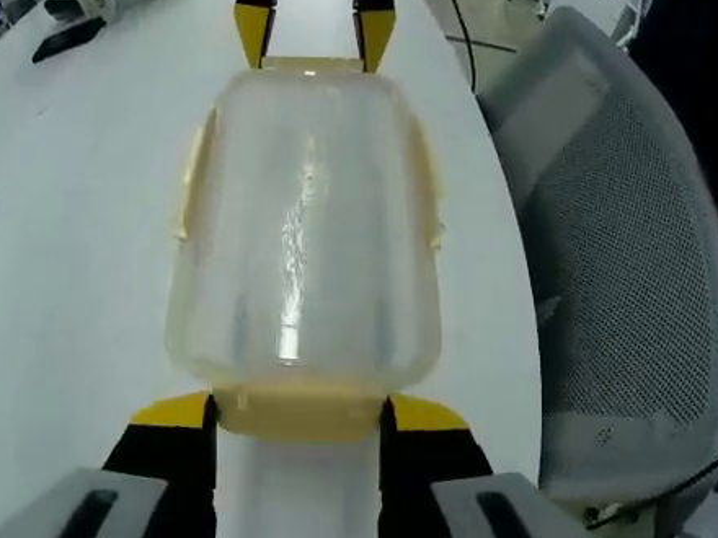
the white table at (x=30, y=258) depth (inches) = 9
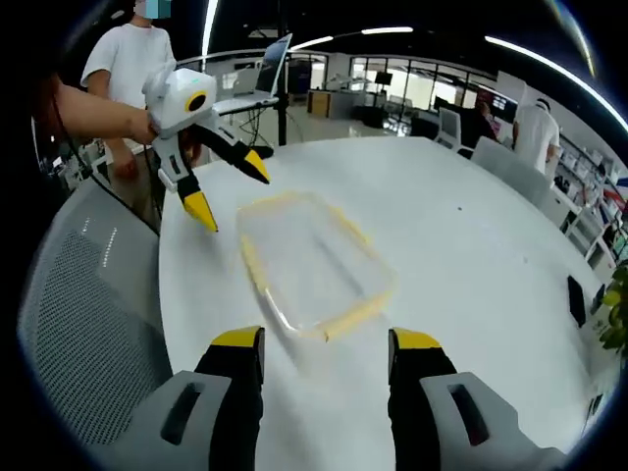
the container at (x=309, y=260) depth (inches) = 11
